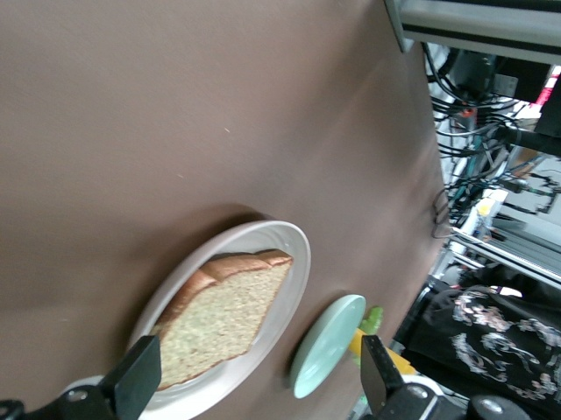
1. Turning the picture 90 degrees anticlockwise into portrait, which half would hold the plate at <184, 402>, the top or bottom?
Bottom
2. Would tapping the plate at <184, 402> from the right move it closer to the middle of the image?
No
